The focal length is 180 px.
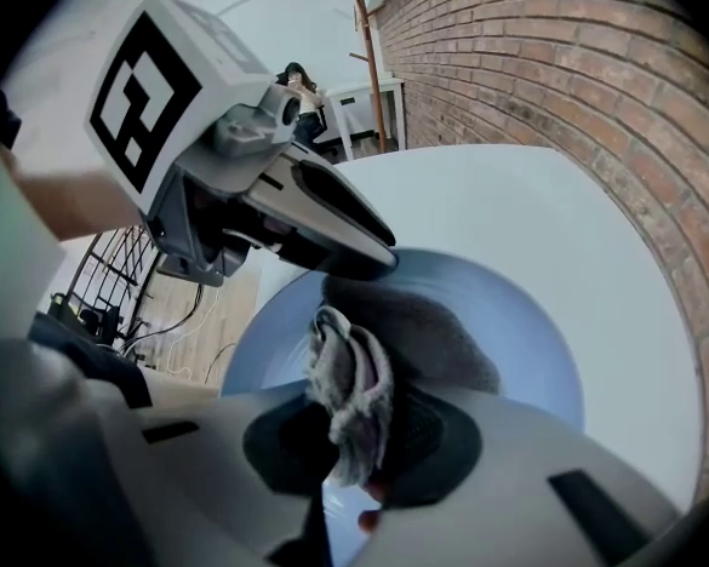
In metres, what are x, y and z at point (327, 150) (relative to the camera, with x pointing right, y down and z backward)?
(-0.340, -1.616, -1.938)

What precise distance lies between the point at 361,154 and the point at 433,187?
6.936 feet

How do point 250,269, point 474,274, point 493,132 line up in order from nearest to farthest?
point 474,274, point 493,132, point 250,269

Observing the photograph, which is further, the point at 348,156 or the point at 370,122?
the point at 370,122

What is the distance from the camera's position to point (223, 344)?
1.122 m

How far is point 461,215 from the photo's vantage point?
0.615 feet

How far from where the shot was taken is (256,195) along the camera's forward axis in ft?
0.216

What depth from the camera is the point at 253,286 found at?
125.6cm

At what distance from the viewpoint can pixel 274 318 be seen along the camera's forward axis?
13.7 centimetres

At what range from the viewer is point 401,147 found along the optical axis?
1498mm

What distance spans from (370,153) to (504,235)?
218.6cm

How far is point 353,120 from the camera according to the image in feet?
5.995

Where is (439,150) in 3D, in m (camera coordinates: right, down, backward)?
(0.144, -0.229, -0.255)

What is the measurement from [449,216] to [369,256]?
0.477 ft

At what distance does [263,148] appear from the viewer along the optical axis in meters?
0.076

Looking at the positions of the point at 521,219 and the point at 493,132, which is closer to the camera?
the point at 521,219

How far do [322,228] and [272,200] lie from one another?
27mm

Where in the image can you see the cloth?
[349,384]
